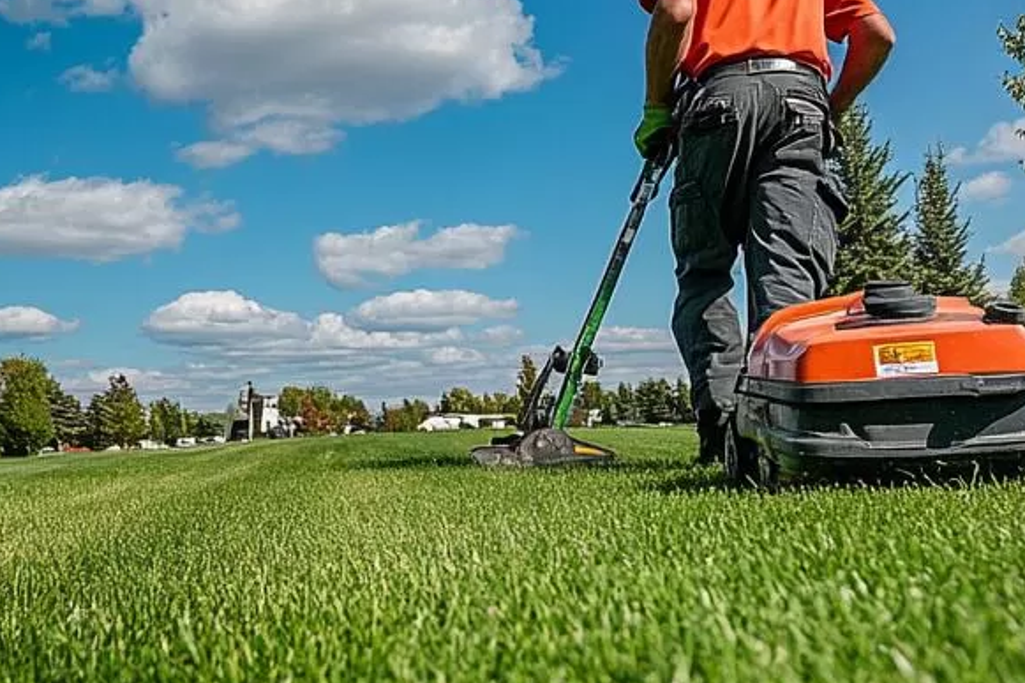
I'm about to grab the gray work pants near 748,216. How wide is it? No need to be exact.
50 centimeters
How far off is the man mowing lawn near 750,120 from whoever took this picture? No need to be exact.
379 centimeters
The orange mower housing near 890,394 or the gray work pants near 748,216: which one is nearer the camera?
the orange mower housing
